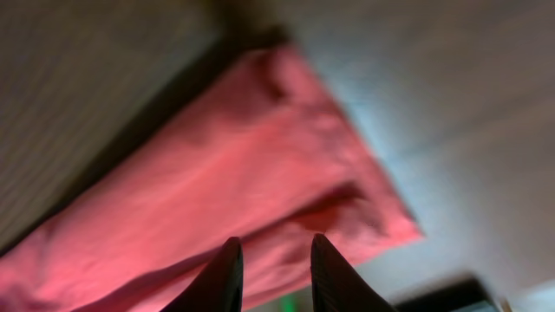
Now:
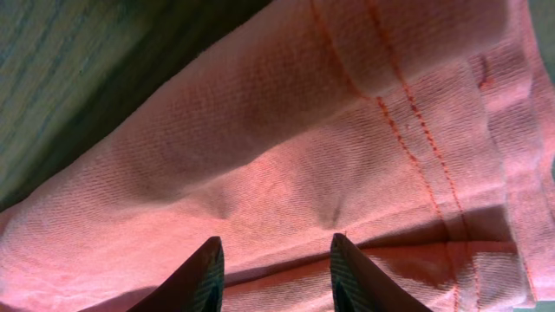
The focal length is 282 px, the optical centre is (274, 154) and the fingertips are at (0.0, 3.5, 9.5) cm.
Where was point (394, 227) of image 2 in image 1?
[303, 202]
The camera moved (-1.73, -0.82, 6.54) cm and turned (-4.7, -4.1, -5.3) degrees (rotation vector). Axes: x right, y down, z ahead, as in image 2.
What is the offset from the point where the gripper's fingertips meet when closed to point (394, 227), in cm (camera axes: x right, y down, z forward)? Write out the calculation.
In image 1: (303, 202)
Lens distortion: small
Without the rotation = (303, 202) rotated by (4.7, 4.1, 5.3) degrees = (320, 182)
Shift in x = 320 − 394 = -74 px
Pixels from centre = 320 − 274 = 46 px
Depth = (focal length × move right − pixels from centre × move ahead) / shift = (282 × (-1.73) − 46 × 6.54) / (-74) = (-487.86 − 300.84) / (-74) = -788.7 / (-74) = 10.7 cm
Right of the camera = (x − centre x) × depth / focal length = (394 − 274) × 10.7 / 282 = 4.6 cm
Down from the camera = (y − centre y) × depth / focal length = (227 − 154) × 10.7 / 282 = 2.8 cm
From the fingertips = (right, down, depth) − fingertips = (4.6, 2.8, 10.7) − (0.0, 3.5, 9.5) = (4.6, -0.7, 1.2) cm
Between the fingers? maybe
